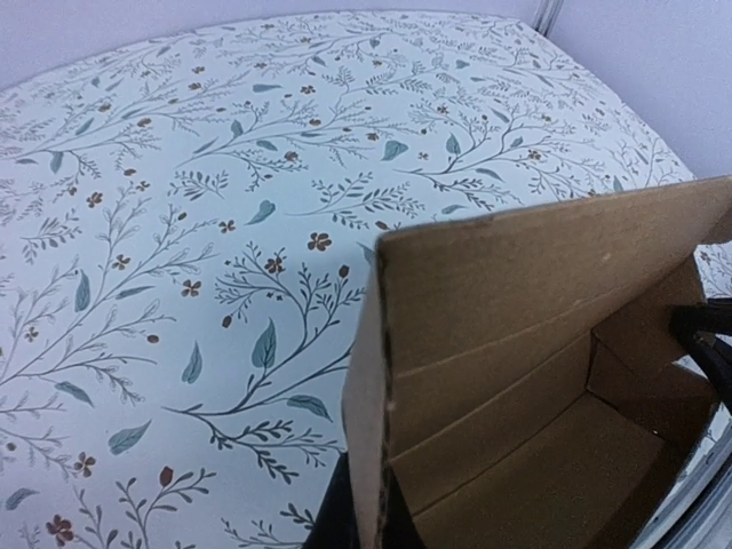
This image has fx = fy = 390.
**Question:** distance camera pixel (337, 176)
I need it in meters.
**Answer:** 0.308 m

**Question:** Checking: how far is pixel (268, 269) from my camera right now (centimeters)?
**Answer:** 25.4 cm

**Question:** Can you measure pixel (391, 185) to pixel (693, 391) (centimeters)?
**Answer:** 26.2 cm

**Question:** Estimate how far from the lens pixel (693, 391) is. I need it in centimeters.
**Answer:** 16.0 cm

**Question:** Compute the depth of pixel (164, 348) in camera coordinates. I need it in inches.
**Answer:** 8.5 in

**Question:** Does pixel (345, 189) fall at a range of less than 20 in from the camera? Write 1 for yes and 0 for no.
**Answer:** 1

